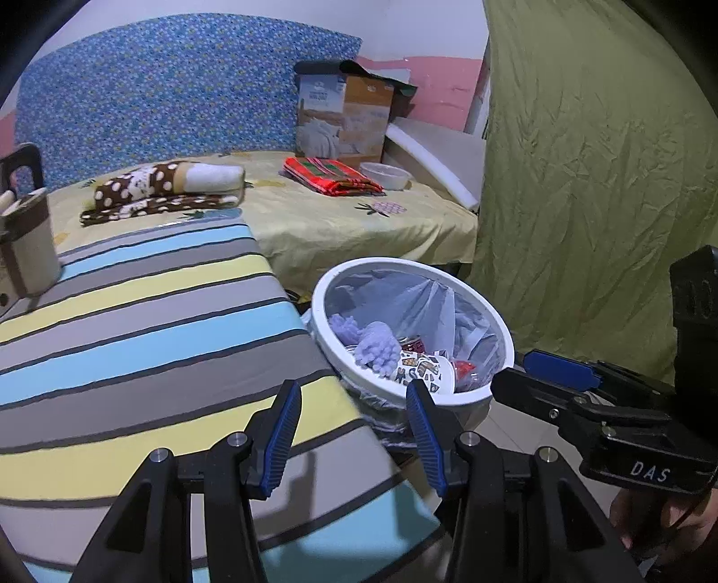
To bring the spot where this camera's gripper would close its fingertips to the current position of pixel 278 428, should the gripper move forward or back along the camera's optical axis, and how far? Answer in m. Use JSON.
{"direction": "back", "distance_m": 0.047}

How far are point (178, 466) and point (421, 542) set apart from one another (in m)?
0.153

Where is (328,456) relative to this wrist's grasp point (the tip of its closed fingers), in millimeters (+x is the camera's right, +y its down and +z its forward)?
(-19, 62, 39)

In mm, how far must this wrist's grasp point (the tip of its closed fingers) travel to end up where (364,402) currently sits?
110

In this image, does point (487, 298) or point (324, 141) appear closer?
point (487, 298)

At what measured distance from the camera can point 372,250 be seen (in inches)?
28.61

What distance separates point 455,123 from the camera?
984 millimetres

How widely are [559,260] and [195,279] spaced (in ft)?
3.584

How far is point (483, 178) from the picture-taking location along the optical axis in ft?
2.940

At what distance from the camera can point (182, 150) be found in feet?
3.219

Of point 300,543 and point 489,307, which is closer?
point 300,543

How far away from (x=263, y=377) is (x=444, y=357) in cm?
21.9

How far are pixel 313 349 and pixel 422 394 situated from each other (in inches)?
6.05

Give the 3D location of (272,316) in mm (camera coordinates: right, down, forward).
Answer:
(-82, 2, 264)

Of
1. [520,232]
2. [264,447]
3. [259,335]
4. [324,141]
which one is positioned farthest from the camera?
[324,141]

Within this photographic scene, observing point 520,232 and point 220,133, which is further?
point 220,133

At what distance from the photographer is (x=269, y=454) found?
2.85 inches

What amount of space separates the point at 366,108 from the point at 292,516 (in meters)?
1.371

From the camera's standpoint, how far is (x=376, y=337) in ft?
0.792

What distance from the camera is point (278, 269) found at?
1.987ft

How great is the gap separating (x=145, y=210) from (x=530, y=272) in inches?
50.56

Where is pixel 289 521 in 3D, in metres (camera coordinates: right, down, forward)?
(-0.040, 0.125, 0.129)

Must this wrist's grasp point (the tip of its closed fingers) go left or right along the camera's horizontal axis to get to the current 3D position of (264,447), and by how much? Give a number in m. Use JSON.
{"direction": "left", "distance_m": 0.027}

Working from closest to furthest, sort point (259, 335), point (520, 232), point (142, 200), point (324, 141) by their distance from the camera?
1. point (259, 335)
2. point (142, 200)
3. point (520, 232)
4. point (324, 141)

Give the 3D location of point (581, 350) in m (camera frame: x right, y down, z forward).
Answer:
(0.935, 0.152, 0.856)

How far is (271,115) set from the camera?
113.3 cm

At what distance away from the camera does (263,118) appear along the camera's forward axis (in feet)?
3.687
